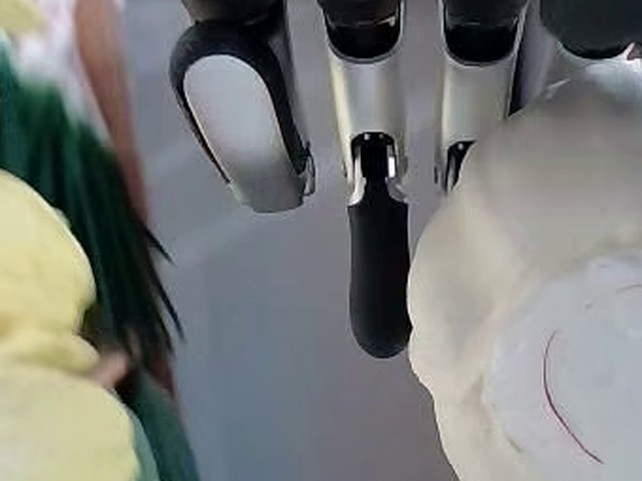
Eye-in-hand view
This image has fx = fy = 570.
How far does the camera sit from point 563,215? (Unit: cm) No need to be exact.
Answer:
About 7 centimeters
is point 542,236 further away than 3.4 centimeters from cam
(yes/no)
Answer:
Yes
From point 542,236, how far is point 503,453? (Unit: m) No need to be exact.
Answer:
About 0.03 meters
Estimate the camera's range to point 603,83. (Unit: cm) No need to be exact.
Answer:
About 8 centimeters
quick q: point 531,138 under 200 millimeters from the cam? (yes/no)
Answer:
Yes
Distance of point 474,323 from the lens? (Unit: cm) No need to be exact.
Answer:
About 8 centimeters
